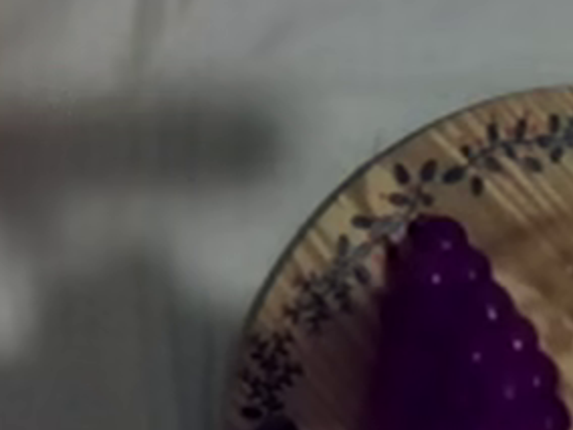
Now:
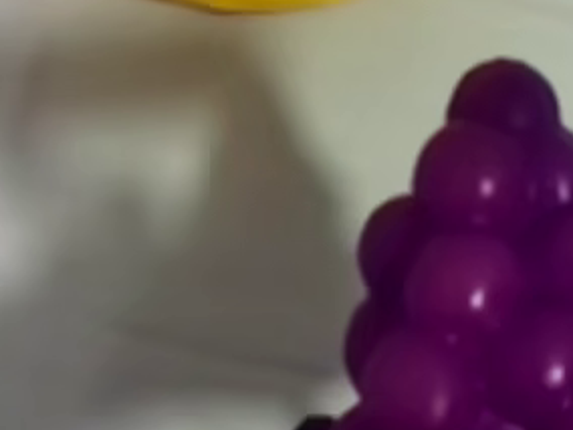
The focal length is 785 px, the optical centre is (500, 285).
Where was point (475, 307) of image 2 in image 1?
moved
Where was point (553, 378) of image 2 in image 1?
moved
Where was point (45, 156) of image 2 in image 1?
out of view
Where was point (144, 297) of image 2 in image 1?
out of view
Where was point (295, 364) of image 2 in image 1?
out of view
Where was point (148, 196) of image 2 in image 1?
out of view
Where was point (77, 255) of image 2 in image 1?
out of view
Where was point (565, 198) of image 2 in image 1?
moved
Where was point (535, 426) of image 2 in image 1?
moved
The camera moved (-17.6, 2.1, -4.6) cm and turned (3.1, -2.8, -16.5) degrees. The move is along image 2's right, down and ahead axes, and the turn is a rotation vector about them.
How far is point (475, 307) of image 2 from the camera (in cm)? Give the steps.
In image 1: it moved, so can't triangulate
Depth ≈ 11.1 cm
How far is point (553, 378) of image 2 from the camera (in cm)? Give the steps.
In image 1: it moved, so can't triangulate
Depth ≈ 11.1 cm
